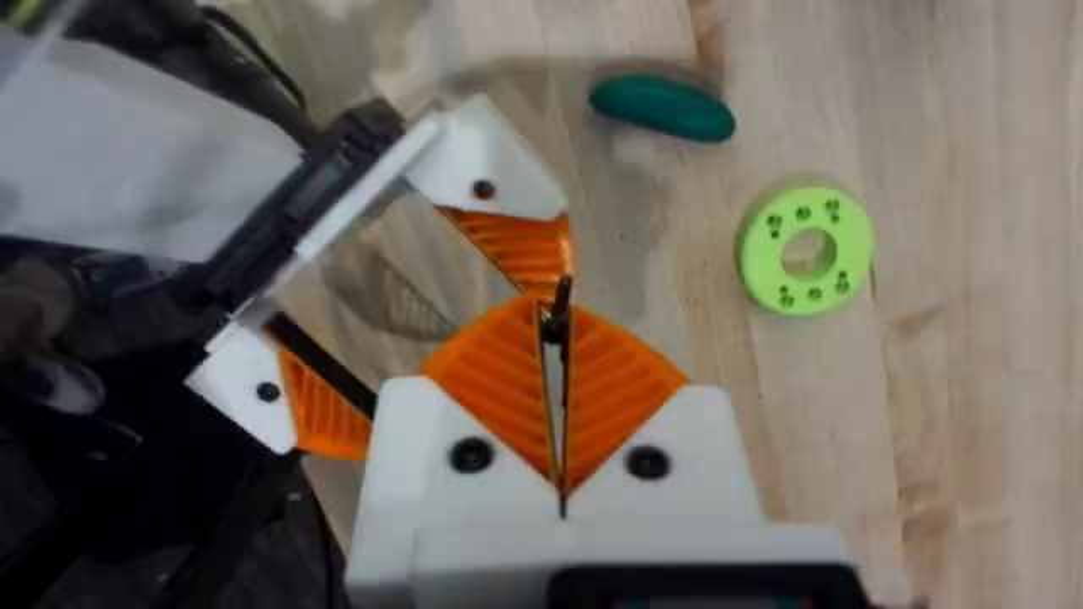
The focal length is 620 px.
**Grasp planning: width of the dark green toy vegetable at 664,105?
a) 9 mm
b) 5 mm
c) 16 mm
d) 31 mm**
d

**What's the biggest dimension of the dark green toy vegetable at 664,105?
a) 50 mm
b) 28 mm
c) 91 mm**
c

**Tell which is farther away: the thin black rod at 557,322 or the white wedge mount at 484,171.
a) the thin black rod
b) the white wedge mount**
b

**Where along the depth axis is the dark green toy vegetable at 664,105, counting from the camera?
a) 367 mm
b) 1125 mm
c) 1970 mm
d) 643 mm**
a

